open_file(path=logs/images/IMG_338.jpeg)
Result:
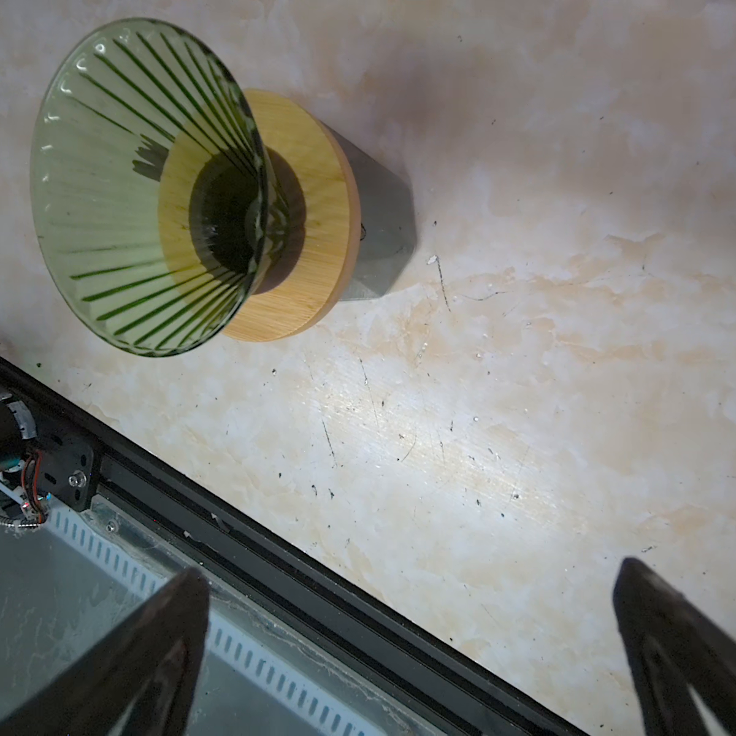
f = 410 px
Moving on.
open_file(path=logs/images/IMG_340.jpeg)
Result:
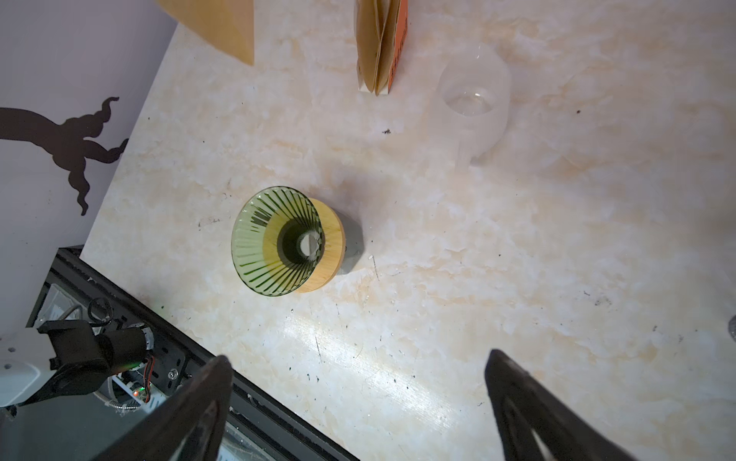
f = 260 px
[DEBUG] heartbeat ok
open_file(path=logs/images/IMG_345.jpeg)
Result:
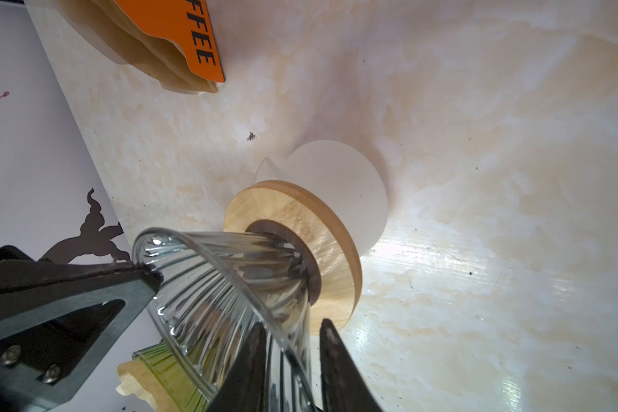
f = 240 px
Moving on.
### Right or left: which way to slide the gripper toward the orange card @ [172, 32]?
left

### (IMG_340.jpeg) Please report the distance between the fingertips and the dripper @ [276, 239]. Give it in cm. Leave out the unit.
21.8

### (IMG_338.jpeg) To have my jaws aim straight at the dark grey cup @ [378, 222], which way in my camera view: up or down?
up

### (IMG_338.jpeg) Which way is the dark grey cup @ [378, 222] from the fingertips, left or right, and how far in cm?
1.7 left

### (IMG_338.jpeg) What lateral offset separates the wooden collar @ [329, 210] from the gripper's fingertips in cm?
3.1 left

